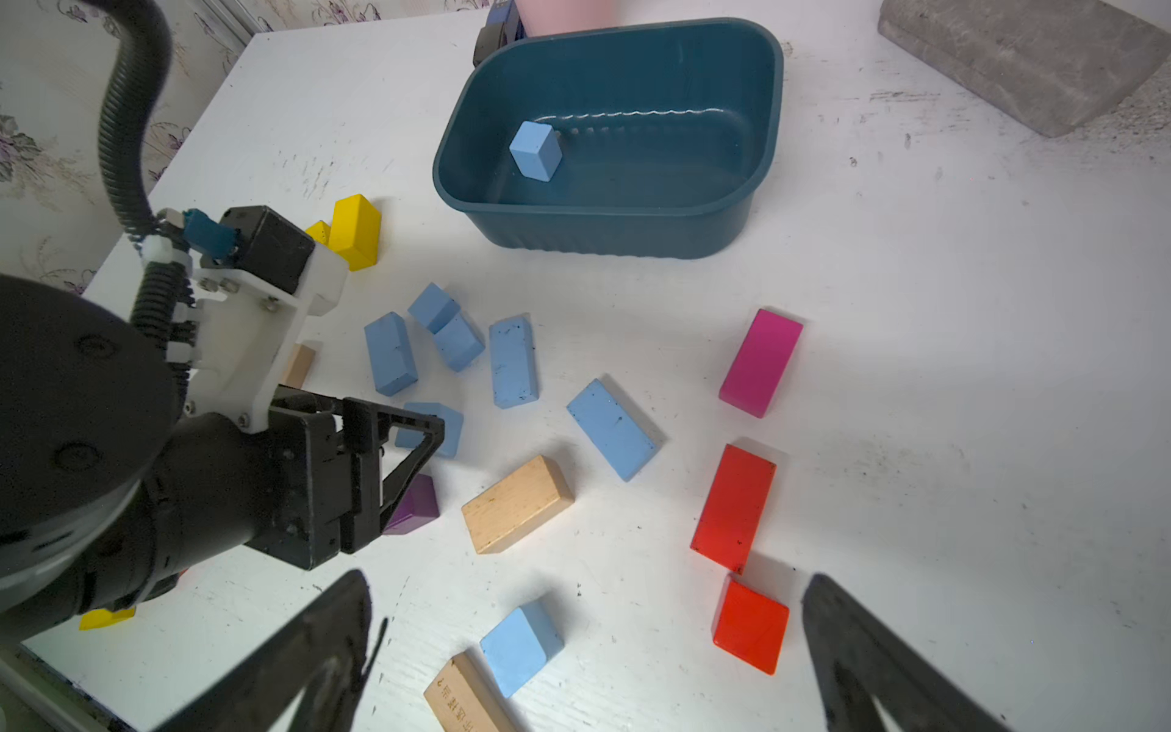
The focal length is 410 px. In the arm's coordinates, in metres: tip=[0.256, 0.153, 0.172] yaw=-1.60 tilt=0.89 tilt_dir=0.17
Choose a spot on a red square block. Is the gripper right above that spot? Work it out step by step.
Red square block: at (750, 623)
Where the gripper would land: (656, 571)
Error right in the picture: about 0.033 m
Error up in the picture: about -0.002 m
Picture right, in the arm's axes = (cos(yaw), sin(yaw)) = (cos(-1.60), sin(-1.60)) = (-0.029, -1.000)
Picture up, in the arm's axes = (-sin(yaw), cos(yaw)) = (1.000, -0.029)
Move = error right * picture right + error up * picture up = 0.033 * (-0.029, -1.000) + (-0.002) * (1.000, -0.029) = (-0.003, -0.033) m
New position = tip + move = (0.256, 0.153) + (-0.003, -0.033) = (0.253, 0.120) m
Length of the move = sqrt((-0.003)^2 + (-0.033)^2) = 0.033 m
Lined up (within 0.02 m)? 0.033 >= 0.02, so no
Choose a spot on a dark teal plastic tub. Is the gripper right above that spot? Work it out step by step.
Dark teal plastic tub: at (608, 235)
Where the gripper would land: (656, 571)
Error right in the picture: about -0.019 m
Error up in the picture: about 0.202 m
Picture right, in the arm's axes = (cos(yaw), sin(yaw)) = (cos(-1.60), sin(-1.60)) = (-0.029, -1.000)
Picture up, in the arm's axes = (-sin(yaw), cos(yaw)) = (1.000, -0.029)
Move = error right * picture right + error up * picture up = -0.019 * (-0.029, -1.000) + 0.202 * (1.000, -0.029) = (0.203, 0.013) m
New position = tip + move = (0.256, 0.153) + (0.203, 0.013) = (0.459, 0.166) m
Length of the move = sqrt(0.203^2 + 0.013^2) = 0.203 m
Lined up (within 0.02 m)? 0.203 >= 0.02, so no
